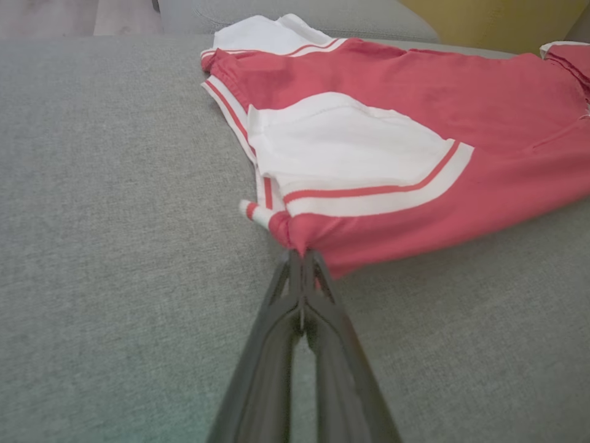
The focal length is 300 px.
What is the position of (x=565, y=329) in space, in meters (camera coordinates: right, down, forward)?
(0.138, 0.055, 0.143)

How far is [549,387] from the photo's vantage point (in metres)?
0.125

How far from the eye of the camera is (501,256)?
164 millimetres

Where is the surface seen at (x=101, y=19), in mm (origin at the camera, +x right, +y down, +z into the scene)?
(-804, -836, 1245)

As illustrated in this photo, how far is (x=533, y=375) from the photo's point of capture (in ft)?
0.418

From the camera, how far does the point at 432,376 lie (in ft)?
0.399

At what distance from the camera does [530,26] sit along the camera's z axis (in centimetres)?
62.2

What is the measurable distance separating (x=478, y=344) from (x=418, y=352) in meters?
0.031

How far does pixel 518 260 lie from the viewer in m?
0.163

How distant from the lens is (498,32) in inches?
25.09

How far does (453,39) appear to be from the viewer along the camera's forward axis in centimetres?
69.7

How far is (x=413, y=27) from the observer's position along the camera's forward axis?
60.0 centimetres

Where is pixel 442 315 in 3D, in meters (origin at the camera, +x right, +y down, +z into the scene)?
(0.071, 0.045, 0.139)
